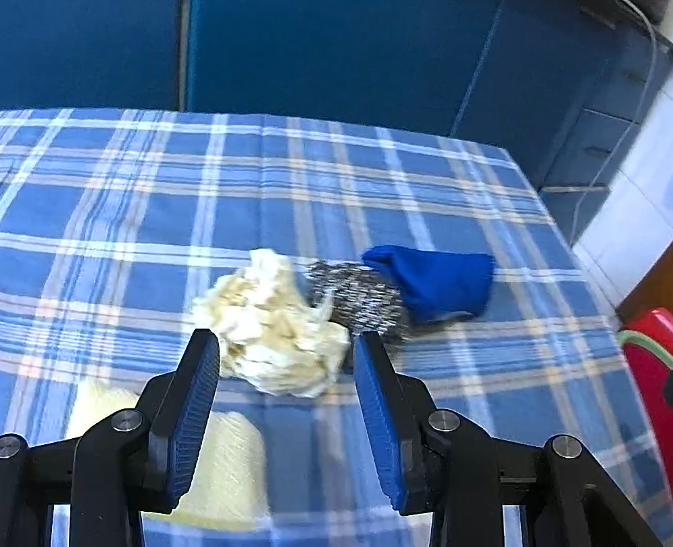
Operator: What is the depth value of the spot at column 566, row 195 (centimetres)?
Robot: About 103.9 centimetres.
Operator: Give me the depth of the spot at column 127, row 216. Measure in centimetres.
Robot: It's roughly 25.2 centimetres from the lens.
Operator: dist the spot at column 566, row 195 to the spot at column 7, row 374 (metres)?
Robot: Somewhere around 1.231 metres.
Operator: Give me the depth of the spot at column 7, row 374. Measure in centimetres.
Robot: It's about 16.1 centimetres away.
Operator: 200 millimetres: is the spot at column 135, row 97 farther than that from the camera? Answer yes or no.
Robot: Yes.
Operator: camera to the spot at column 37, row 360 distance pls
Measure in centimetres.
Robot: The depth is 17.3 centimetres.
